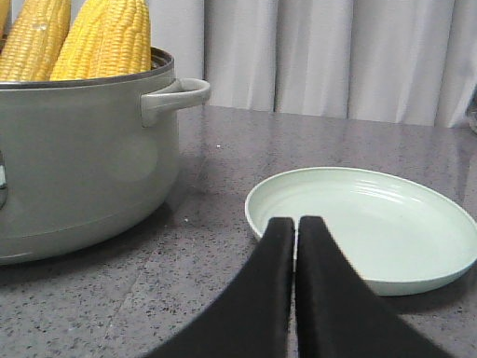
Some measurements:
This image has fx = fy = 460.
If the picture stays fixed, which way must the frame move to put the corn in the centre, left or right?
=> left
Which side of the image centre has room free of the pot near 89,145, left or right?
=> right
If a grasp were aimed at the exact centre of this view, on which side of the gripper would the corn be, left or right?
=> left
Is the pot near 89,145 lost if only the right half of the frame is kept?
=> yes
